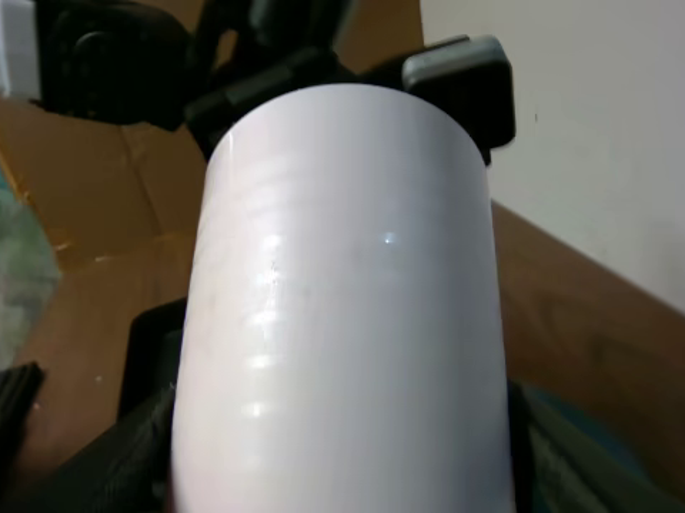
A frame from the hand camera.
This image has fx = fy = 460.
The point at (684,278) is more remote from the camera than the point at (326,164) by 39.2 cm.
Looking through the camera, the point at (67,359) is about 62.0 cm away.
The range from the camera to the point at (560,274) is 59.7 cm.
